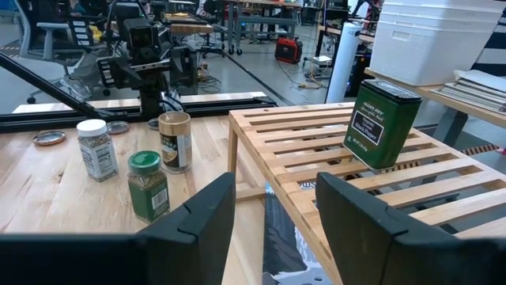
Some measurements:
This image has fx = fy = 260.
Prompt: From the camera's view, which side of the green-lidded jar at (148, 186), left or right, is nearer to the gripper?
Response: right

Prompt: If I rotate the picture 90 degrees clockwise, is the gripper below or above the green-lidded jar at (148, 186)?
Response: below

